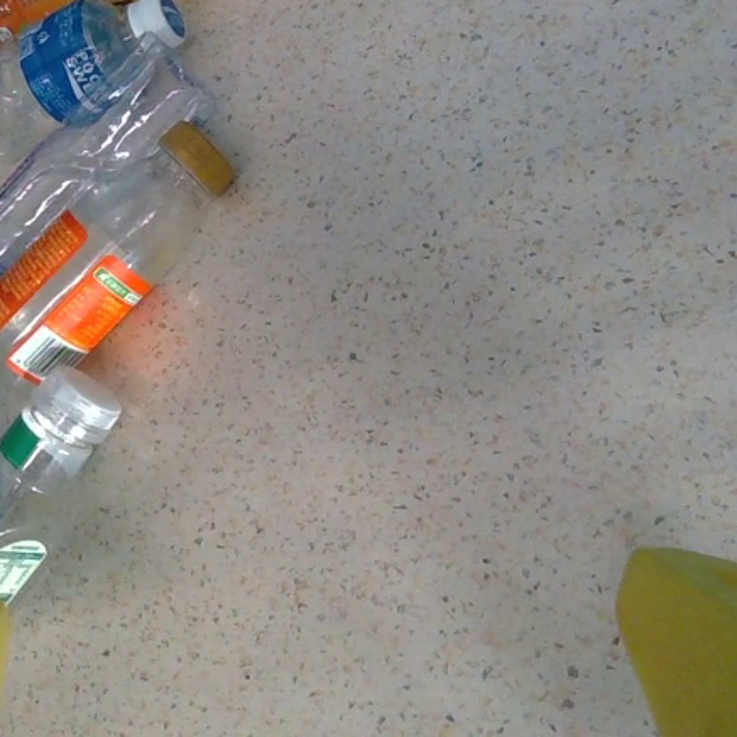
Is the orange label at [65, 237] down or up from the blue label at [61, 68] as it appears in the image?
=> down
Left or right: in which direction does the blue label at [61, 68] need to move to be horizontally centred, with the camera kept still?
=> right
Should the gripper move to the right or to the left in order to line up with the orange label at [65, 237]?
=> left
